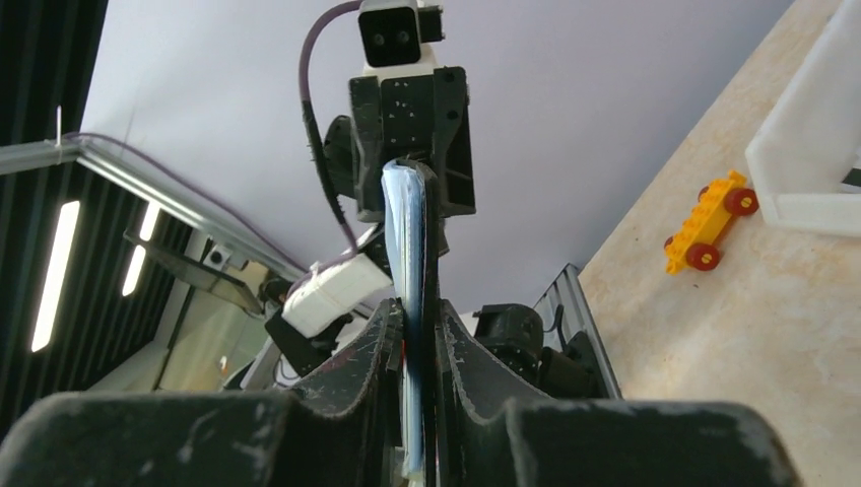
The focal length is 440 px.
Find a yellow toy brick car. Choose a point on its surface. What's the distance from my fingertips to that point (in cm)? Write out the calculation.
Where the fingertips would meet: at (419, 307), depth ≈ 14.9 cm
Yellow toy brick car: at (727, 200), depth ≈ 42.8 cm
Ahead = object depth - fingertip depth = 42.8 - 14.9 = 27.9 cm
Right of the fingertips ≈ 29.6 cm
Down from the fingertips ≈ -6.6 cm
Total distance = √(ahead² + right² + down²) = √(27.9² + 29.6² + (-6.6)²) = 41.2 cm
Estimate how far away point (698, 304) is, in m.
0.427
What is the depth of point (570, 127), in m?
0.702
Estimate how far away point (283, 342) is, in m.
0.554
